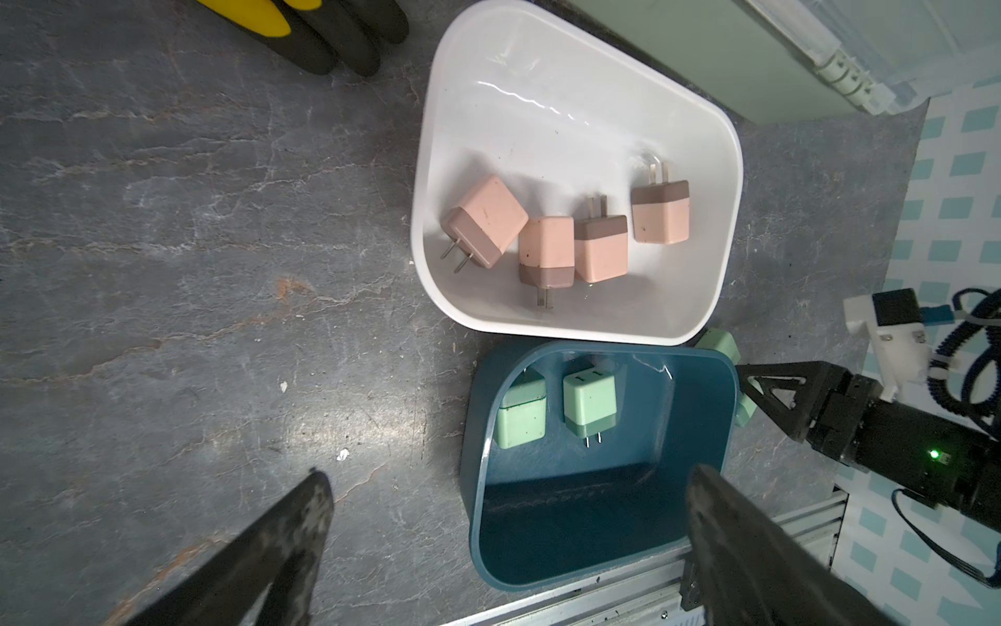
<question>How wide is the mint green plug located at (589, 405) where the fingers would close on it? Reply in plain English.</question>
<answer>That'd be about 1.8 inches.</answer>
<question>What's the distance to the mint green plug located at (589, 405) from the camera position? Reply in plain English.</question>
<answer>The depth is 11.5 inches.</answer>
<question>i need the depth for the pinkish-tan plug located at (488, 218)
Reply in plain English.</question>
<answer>It's 9.0 inches away.</answer>
